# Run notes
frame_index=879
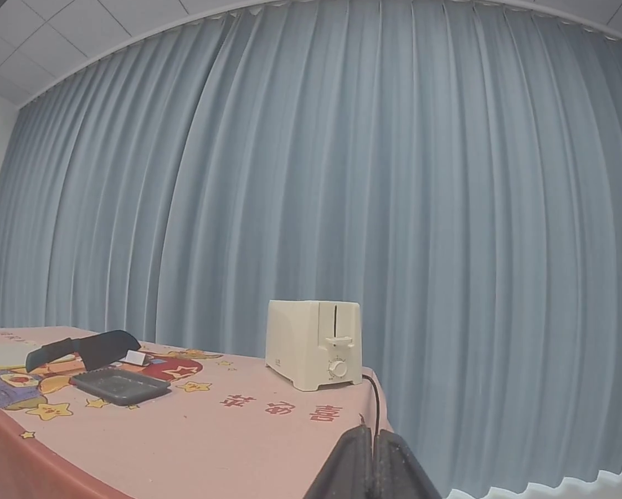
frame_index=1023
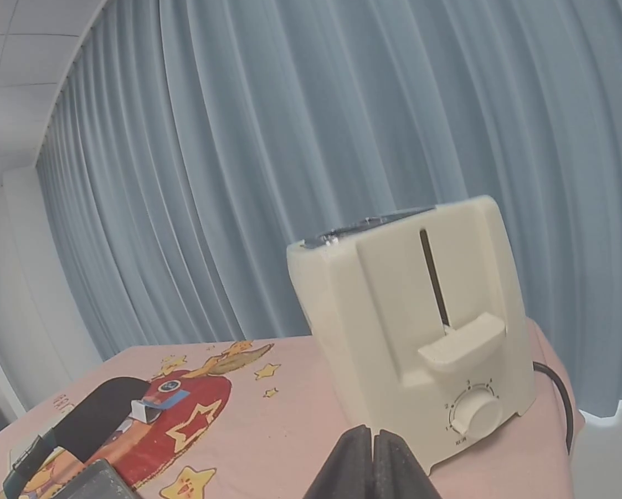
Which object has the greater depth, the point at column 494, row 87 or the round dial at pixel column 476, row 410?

point at column 494, row 87

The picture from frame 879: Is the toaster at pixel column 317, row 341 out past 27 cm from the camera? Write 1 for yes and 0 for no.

1

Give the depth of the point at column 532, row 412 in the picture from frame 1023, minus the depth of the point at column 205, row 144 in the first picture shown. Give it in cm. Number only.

-141.6

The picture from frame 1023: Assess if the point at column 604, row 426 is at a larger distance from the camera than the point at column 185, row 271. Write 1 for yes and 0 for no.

0

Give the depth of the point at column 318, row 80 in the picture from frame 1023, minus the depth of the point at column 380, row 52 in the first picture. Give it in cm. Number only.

-55.7

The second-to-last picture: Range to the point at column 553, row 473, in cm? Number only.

79.1

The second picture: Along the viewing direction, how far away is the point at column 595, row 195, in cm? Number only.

52.6

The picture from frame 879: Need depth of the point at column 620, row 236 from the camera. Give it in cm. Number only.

91.5

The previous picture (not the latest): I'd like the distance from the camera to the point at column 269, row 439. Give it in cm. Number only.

28.9

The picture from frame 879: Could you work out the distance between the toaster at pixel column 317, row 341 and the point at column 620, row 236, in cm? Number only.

158.4

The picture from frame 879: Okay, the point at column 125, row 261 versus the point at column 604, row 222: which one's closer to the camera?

point at column 604, row 222

